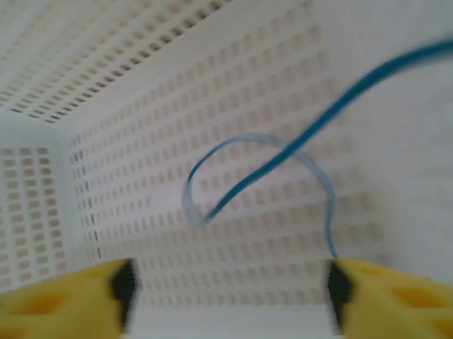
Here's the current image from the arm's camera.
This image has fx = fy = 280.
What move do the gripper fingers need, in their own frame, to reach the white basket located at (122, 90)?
8.7 centimeters left, then 3.3 centimeters up, then 15.8 centimeters forward
